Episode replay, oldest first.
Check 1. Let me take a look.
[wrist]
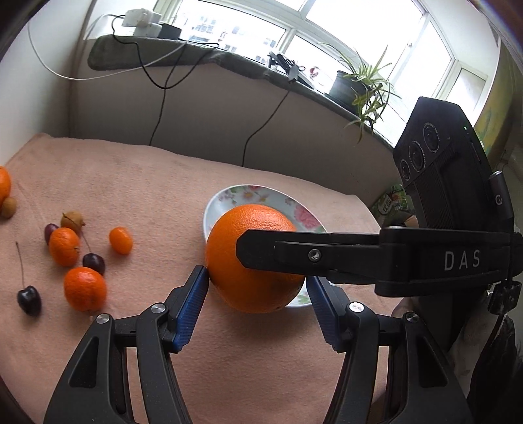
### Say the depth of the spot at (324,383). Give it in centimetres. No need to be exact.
About 15 cm.

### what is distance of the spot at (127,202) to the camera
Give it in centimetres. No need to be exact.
It's 21 cm away.

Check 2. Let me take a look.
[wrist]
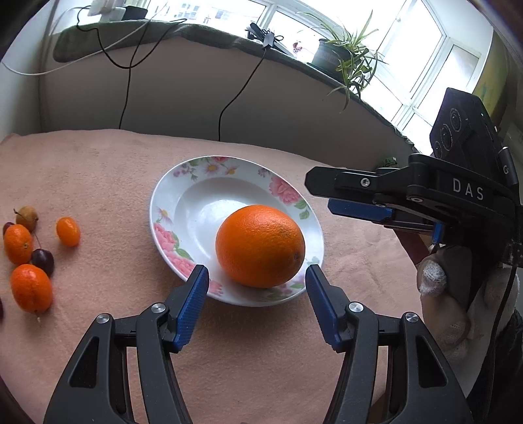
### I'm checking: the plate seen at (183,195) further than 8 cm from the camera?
Yes.

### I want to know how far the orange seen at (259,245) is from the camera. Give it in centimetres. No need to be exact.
About 13 cm.

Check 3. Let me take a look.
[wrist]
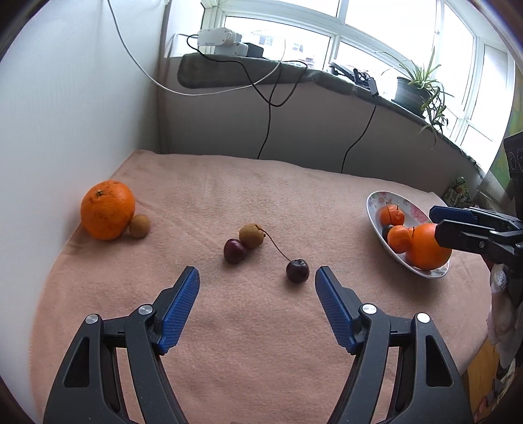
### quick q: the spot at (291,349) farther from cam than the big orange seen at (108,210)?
No.

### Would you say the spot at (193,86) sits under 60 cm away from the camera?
Yes.

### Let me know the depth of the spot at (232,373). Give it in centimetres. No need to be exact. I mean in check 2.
About 12 cm from the camera.

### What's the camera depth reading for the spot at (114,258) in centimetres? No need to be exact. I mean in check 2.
Approximately 14 cm.

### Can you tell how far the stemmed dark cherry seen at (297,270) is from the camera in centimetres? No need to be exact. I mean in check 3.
I'd say 18 cm.

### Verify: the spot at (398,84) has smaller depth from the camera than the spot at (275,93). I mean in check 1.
No.

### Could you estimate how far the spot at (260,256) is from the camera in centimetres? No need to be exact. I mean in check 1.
Somewhere near 9 cm.

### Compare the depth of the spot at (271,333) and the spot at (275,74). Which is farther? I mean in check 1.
The spot at (275,74) is further.

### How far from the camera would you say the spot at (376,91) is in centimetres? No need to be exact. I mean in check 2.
124 cm or so.

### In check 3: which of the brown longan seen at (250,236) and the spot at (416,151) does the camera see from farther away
My answer is the spot at (416,151).

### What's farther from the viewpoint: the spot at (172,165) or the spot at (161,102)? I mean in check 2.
The spot at (161,102) is further.

